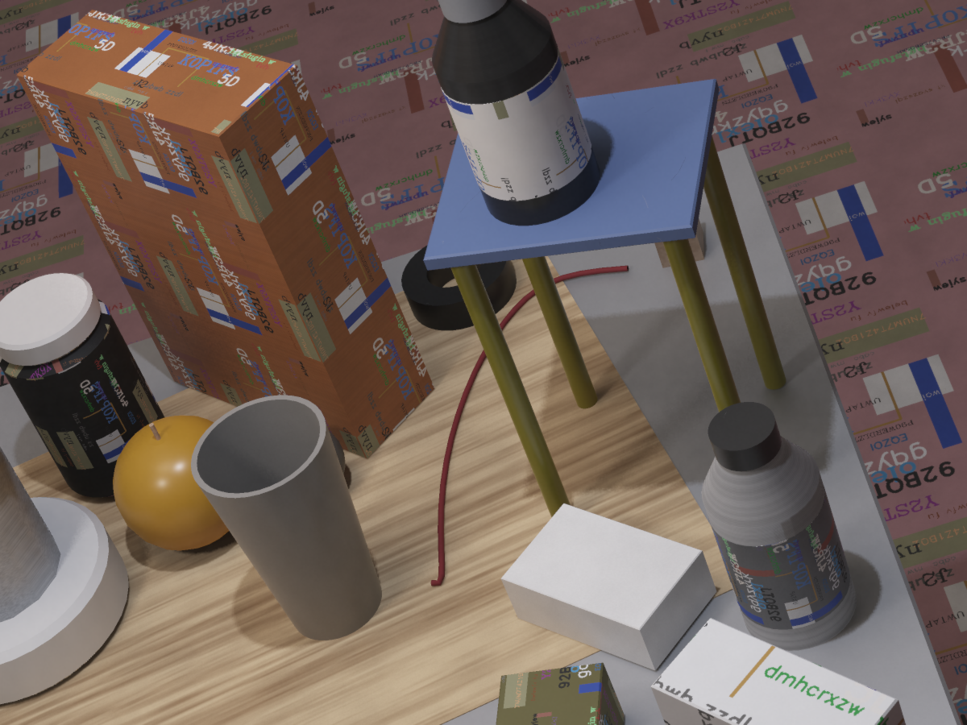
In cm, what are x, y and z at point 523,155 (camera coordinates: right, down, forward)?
(1.8, -9.1, 113.3)

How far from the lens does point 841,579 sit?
1.170 metres

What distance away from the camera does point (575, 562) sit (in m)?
1.221

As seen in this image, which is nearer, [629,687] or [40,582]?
[629,687]

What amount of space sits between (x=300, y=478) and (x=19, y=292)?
25.1 cm

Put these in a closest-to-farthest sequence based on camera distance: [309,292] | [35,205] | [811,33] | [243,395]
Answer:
[309,292]
[243,395]
[811,33]
[35,205]

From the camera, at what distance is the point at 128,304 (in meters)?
2.715

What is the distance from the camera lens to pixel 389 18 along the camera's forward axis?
2.974 m

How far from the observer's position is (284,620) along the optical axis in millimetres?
1295

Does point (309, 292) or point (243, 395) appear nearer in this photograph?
point (309, 292)

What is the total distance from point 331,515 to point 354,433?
134mm

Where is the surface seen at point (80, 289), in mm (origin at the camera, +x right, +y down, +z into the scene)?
(-212, -38, 1352)

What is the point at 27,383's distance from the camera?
1.346m

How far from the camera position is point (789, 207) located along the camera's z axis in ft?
8.228

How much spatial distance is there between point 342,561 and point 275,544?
0.040 m

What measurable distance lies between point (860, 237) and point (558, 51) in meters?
1.355

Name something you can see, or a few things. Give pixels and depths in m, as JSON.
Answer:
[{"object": "jar", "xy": [74, 377], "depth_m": 1.344}, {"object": "box", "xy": [229, 222], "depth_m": 1.280}]

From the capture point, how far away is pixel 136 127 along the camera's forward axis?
1275 mm
